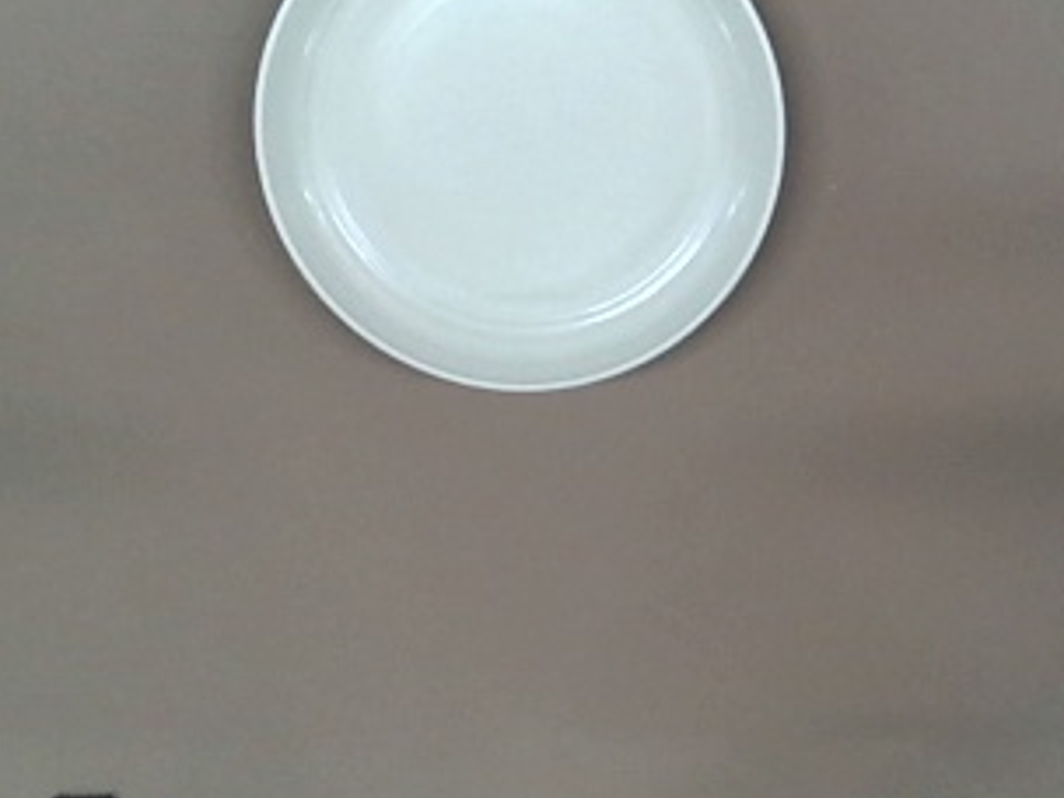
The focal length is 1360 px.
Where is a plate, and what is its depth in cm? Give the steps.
Position in the image: (516, 92)
Endpoints: (257, 126), (782, 126)
Size in the image = 782 - 257 = 525 px
Actual size ~ 19.8 cm
Distance = focal length * actual size / size in the image = 1360 * 19.8 / 525 = 51.3 cm
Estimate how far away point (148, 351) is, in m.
0.56
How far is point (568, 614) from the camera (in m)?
0.60
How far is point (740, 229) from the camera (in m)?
0.52
